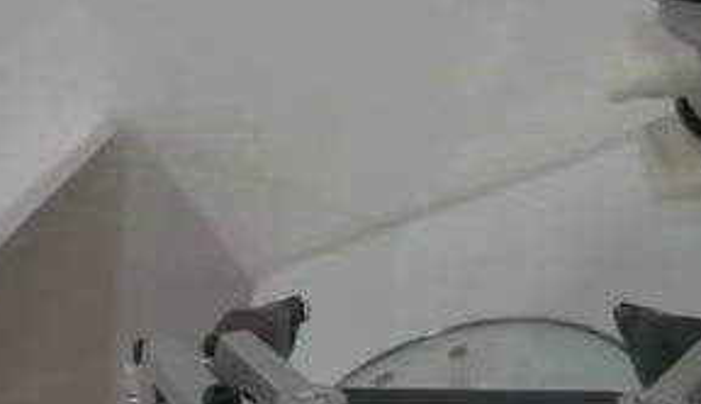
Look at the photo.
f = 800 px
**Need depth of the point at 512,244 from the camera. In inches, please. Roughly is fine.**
27in

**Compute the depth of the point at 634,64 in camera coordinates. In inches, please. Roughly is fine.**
15in

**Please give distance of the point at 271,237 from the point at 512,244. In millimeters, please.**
261mm

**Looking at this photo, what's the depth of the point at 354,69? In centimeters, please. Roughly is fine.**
74cm

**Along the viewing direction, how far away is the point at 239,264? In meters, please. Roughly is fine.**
0.84m

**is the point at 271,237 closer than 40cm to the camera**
no

